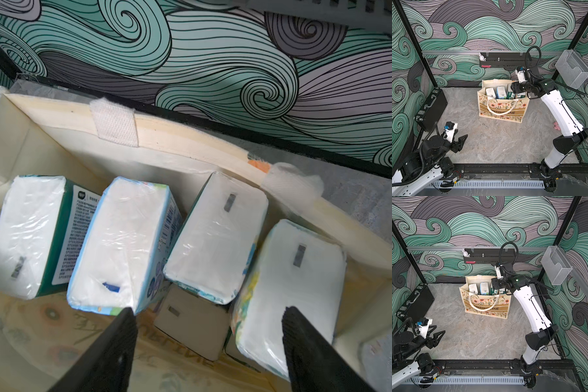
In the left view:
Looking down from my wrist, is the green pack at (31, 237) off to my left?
Yes
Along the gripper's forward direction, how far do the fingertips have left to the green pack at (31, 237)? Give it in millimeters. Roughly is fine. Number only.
80
